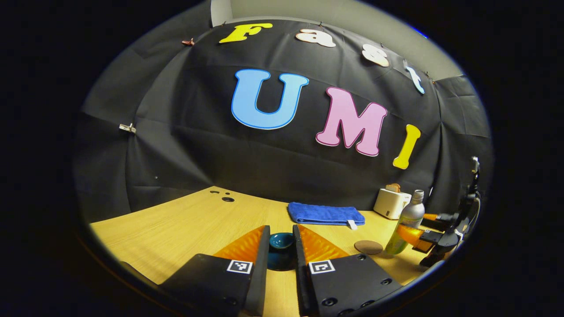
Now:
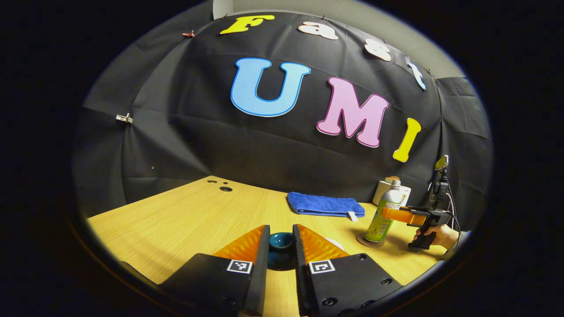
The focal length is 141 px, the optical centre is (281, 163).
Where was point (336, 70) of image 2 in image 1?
[334, 78]
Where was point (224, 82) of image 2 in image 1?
[224, 94]
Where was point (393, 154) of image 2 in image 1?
[393, 161]
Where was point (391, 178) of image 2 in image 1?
[391, 185]
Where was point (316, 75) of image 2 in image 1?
[314, 86]
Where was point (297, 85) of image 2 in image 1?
[296, 96]
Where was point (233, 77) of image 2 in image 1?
[233, 89]
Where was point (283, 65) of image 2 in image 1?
[281, 76]
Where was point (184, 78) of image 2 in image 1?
[186, 89]
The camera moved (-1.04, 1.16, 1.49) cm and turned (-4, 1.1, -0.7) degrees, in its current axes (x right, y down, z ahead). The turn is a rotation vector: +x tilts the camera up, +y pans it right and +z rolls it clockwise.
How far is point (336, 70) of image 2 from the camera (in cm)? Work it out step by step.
In image 1: (334, 78)
Lens distortion: too large to triangulate
Depth by eye ≈ 49.3 cm
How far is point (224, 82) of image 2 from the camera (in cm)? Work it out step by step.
In image 1: (224, 94)
Lens distortion: too large to triangulate
Depth by eye ≈ 48.2 cm
